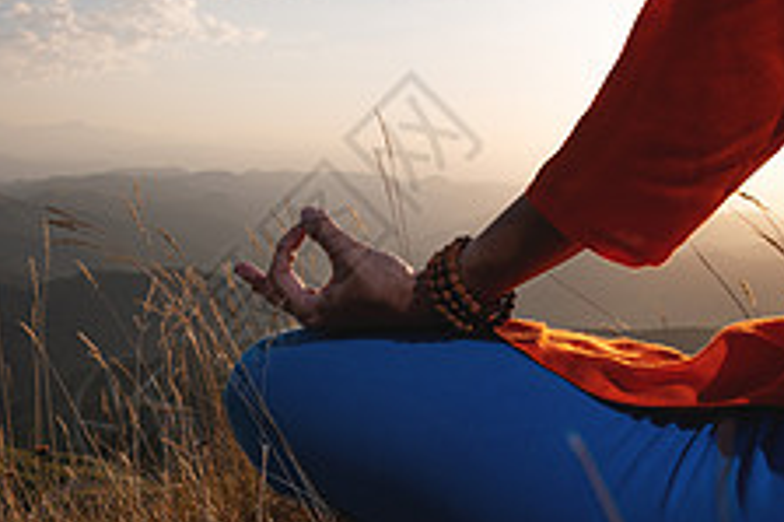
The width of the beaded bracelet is 0.070 m.
